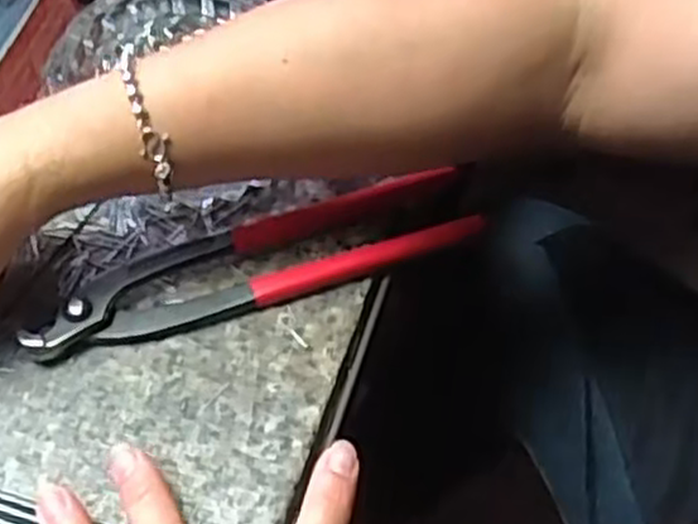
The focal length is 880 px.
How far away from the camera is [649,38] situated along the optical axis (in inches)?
11.46

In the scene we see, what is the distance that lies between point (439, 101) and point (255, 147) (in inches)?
2.63

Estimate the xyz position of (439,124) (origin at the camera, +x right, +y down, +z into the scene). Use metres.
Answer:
(0.032, -0.049, 0.319)

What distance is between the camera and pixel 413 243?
0.377 metres

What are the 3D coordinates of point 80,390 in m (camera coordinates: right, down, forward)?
(-0.107, 0.051, 0.349)

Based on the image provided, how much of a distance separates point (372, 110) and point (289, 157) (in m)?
0.036

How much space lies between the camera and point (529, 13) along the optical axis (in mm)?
302

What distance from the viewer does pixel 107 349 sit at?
1.174 ft

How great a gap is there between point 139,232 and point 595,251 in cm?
30.3

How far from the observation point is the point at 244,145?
0.315 m

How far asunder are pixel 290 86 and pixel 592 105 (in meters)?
0.105

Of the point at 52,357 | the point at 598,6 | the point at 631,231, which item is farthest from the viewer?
the point at 631,231

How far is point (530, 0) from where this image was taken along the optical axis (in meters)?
0.302

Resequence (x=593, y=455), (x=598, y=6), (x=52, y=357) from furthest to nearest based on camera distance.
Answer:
(x=593, y=455), (x=52, y=357), (x=598, y=6)

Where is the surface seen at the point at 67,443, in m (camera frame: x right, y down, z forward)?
(-0.109, 0.070, 0.336)

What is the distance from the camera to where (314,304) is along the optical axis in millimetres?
374

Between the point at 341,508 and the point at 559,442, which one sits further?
the point at 559,442

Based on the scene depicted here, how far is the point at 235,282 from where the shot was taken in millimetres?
381

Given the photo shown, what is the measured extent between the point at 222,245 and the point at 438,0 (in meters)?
0.136

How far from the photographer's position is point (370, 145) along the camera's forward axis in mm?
321

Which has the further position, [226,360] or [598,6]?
[226,360]

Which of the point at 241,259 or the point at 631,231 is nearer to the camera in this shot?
the point at 241,259

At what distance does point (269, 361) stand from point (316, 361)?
0.019m
